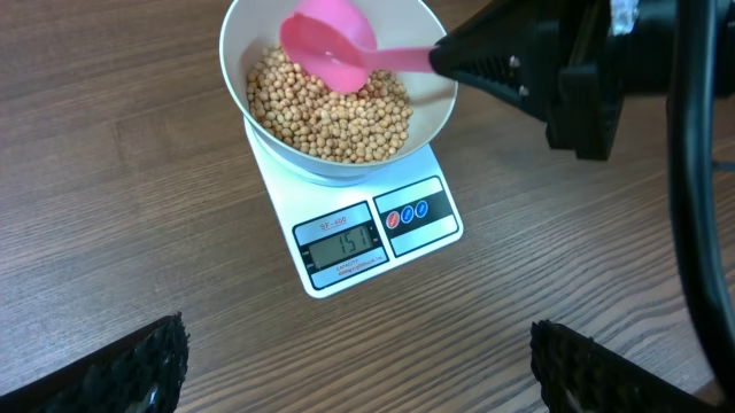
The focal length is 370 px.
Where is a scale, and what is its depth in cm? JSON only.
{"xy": [365, 223], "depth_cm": 31.7}
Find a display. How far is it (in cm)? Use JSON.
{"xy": [348, 242], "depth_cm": 31.0}
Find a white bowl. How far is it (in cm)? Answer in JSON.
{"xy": [254, 17], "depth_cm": 26.8}
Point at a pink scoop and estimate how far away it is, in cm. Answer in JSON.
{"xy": [327, 36], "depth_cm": 25.4}
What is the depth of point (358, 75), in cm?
27.8
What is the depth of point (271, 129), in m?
0.285
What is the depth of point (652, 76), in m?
0.153
